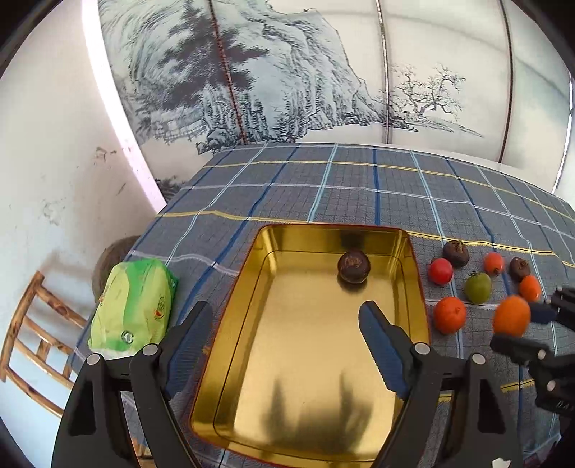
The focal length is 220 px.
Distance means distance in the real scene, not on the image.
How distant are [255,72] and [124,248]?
2.733 ft

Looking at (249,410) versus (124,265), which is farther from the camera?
(124,265)

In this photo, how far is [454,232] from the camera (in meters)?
0.27

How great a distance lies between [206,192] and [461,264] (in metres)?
0.49

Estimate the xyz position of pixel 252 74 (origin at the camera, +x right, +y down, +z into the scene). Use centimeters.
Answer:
(-10.5, -53.0, 53.6)

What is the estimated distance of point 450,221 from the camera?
0.29 metres

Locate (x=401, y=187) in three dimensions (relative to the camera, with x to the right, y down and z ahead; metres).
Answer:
(0.220, -0.108, 0.370)

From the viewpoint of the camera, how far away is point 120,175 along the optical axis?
2.469 ft

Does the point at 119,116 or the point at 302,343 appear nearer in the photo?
the point at 302,343

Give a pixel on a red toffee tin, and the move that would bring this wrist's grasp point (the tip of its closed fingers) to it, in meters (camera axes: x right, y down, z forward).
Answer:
[414,275], offset (0.129, -0.004, 0.063)

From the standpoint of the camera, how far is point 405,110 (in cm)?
54.5

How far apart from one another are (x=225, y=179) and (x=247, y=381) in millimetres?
431

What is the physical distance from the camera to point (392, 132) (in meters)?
0.61

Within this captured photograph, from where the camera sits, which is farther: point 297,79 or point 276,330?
point 297,79

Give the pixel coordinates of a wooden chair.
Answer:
(32,346)

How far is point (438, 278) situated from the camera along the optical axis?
0.21 m

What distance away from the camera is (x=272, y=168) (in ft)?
1.61

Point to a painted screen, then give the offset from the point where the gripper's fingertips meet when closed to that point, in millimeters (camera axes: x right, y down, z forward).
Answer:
(323, 72), offset (115, -553, 383)

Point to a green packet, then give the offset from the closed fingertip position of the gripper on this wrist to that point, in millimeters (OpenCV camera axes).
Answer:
(135, 302), offset (-168, 30, 69)

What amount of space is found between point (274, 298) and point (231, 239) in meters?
0.13

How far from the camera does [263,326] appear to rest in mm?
226
